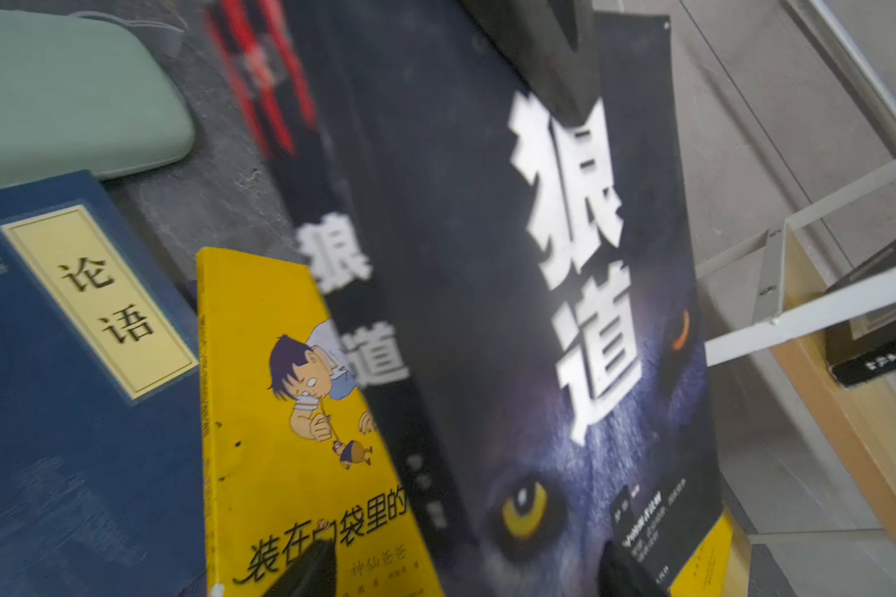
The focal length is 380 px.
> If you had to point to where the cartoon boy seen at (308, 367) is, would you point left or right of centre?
left
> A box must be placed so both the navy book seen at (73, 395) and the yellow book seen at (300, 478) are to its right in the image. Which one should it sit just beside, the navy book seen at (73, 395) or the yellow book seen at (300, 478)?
the navy book
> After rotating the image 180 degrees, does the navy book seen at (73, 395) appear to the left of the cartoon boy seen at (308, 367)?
no
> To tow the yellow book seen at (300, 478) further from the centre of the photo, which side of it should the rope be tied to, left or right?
left
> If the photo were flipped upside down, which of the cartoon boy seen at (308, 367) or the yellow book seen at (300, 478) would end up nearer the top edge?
the yellow book
